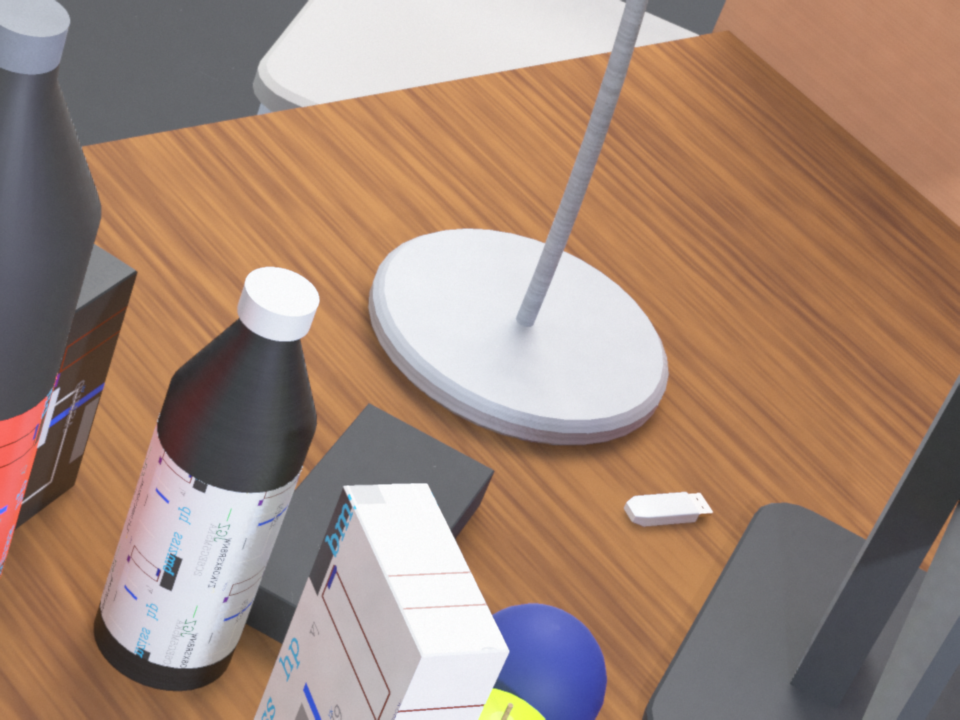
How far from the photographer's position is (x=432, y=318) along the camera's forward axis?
131.7cm

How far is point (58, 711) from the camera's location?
1047 millimetres

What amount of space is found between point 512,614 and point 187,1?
7.002 feet

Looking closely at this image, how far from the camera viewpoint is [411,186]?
1442mm

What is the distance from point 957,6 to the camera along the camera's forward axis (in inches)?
62.04

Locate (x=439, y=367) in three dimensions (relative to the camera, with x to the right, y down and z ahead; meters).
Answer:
(-0.021, 0.004, 1.286)

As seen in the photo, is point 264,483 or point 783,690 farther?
point 783,690

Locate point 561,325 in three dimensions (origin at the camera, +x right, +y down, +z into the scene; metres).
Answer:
(0.044, -0.019, 1.350)

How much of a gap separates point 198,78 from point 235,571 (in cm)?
201.0

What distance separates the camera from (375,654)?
92.9 centimetres

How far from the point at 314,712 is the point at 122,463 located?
244mm

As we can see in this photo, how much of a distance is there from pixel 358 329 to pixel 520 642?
11.44 inches

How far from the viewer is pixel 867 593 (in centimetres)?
115.2

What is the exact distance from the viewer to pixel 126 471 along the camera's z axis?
3.858ft

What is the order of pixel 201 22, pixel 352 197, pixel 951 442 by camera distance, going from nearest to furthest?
pixel 951 442 < pixel 352 197 < pixel 201 22

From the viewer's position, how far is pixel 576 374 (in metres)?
1.319

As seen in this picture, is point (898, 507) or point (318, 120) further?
point (318, 120)
